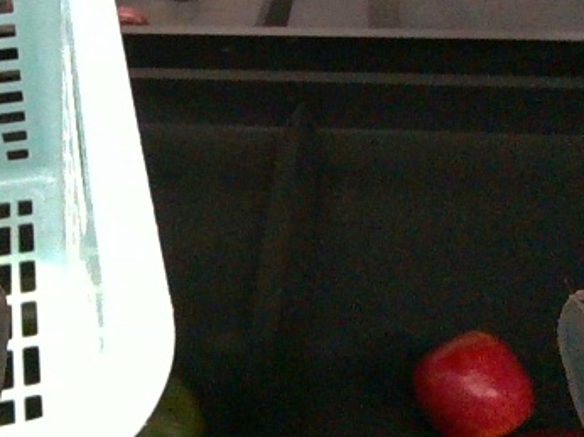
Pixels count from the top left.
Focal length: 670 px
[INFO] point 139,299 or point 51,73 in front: point 139,299
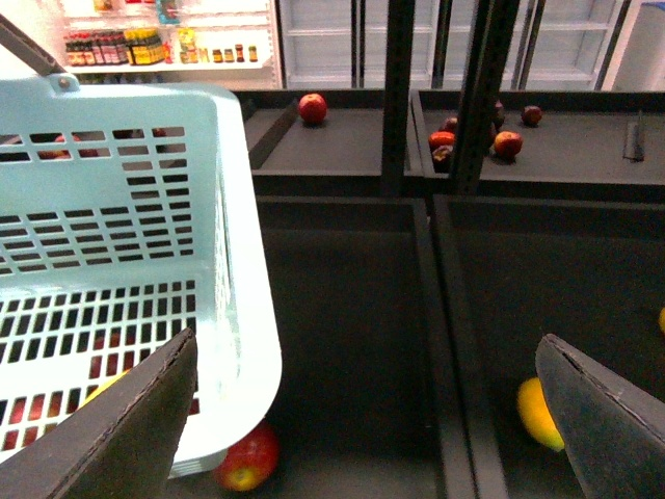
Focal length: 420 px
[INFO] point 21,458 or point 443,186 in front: point 21,458
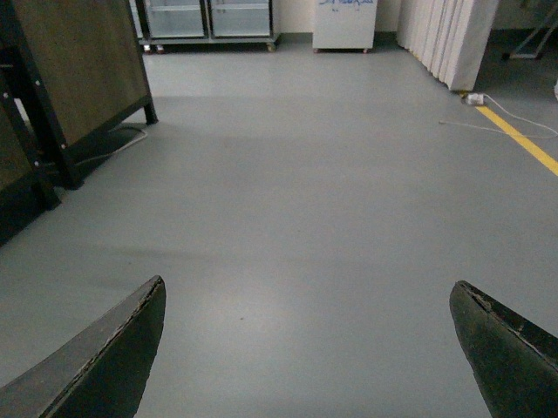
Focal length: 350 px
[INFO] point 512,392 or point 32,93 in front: point 512,392
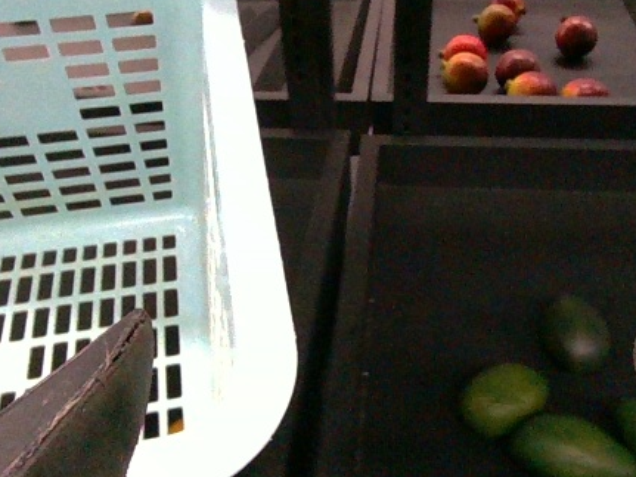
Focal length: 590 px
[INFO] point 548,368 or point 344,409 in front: point 344,409
